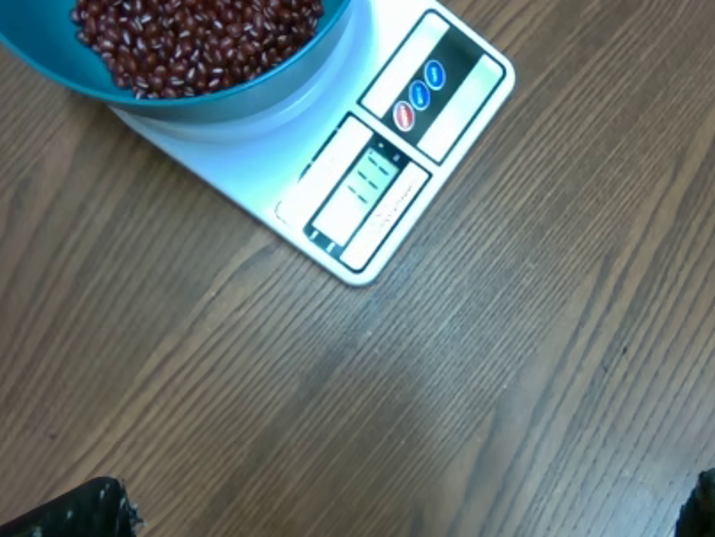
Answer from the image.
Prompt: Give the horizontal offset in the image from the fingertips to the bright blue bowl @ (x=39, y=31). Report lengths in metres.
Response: 0.161 m left.

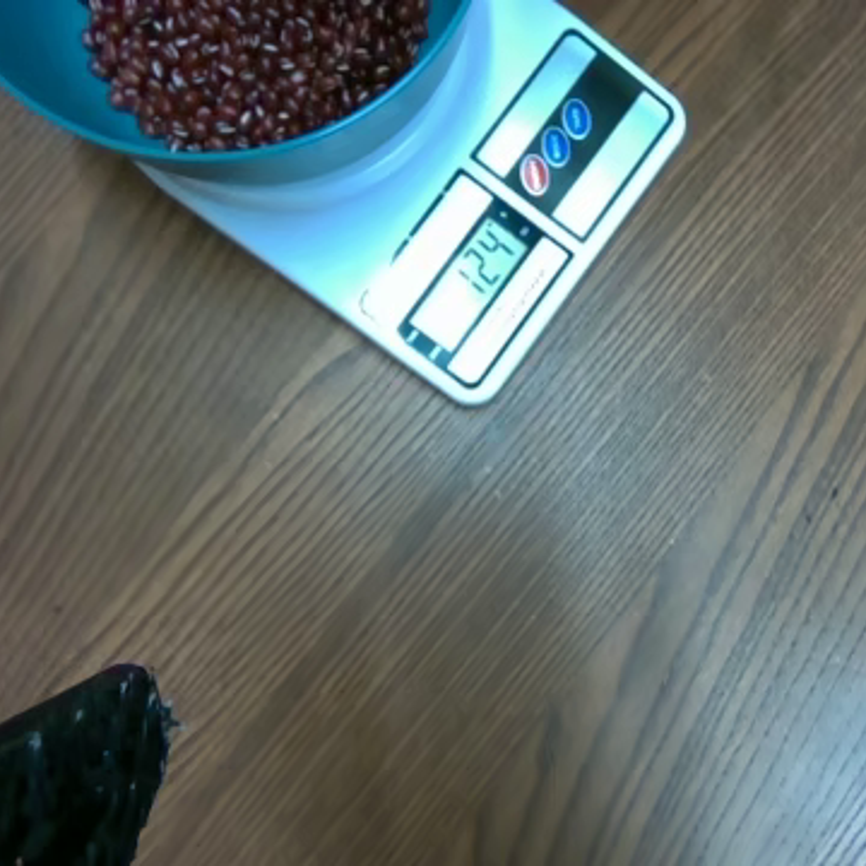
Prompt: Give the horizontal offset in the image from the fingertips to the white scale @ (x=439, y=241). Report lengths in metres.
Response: 0.042 m left.

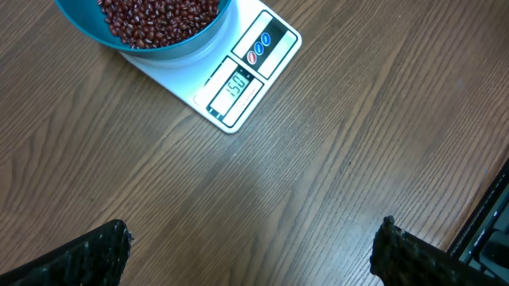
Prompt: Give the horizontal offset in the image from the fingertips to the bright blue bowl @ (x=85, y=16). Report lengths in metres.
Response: 0.161 m left.

